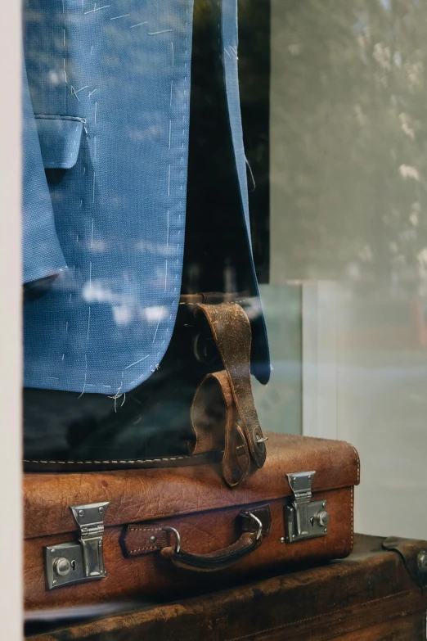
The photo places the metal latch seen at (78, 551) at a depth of 1.26 meters.
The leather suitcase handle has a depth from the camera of 1.35 meters.
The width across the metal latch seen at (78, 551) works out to 0.06 meters.
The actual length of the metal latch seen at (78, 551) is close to 0.10 meters.
